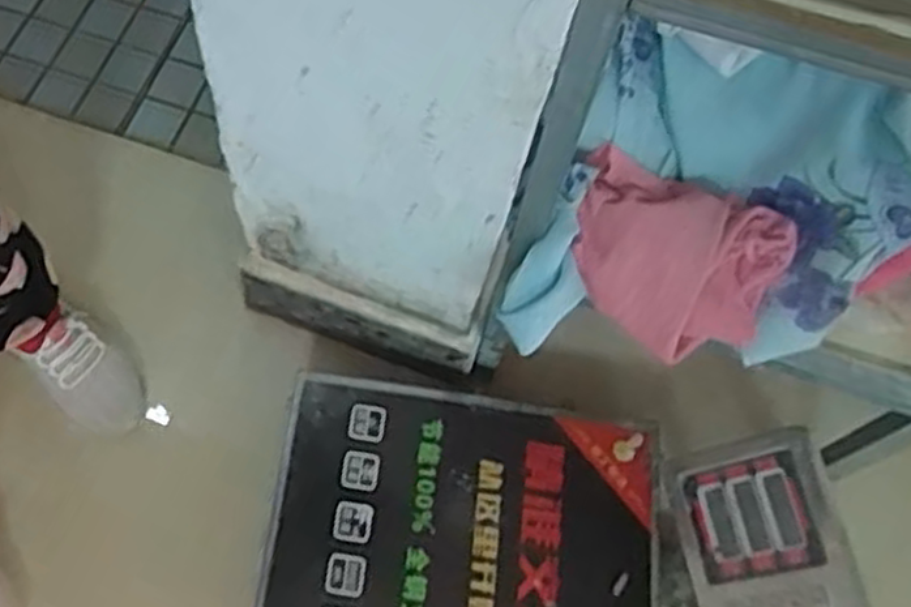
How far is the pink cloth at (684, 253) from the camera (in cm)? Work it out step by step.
Endpoints: (586, 162), (797, 246)
Physical span ≈ 18.6 cm
Span in the image = √((797 − 586)² + (246 − 162)²) = 227 px
Focal length ≈ 910 px
Distance from the camera = focal length × physical span / span in the image = 910 × 18.6 / 227 = 74.6 cm
